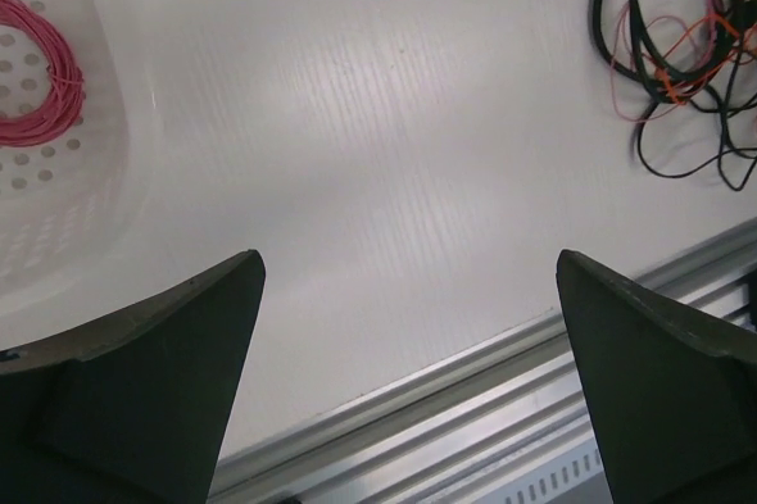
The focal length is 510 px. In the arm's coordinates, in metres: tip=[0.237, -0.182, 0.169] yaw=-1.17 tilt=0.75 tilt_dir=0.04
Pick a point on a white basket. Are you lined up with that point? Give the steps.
White basket: pixel (64, 208)
Going straight down, the gripper lands at: (325, 182)
Error right in the image ≈ -0.136 m
Error up in the image ≈ -0.006 m
Image right, in the arm's axes = (cos(yaw), sin(yaw)) = (cos(-1.17), sin(-1.17)) = (0.390, -0.921)
Image up, in the arm's axes = (-sin(yaw), cos(yaw)) = (0.921, 0.390)
Move = error right × image right + error up × image up = -0.136 × (0.390, -0.921) + (-0.006) × (0.921, 0.390) = (-0.059, 0.123) m
Goal = tip + move = (0.237, -0.182) + (-0.059, 0.123) = (0.178, -0.059) m
Length of the move = √((-0.059)² + 0.123²) = 0.136 m
Lined up (within 0.02 m)? 0.136 ≥ 0.02, so no
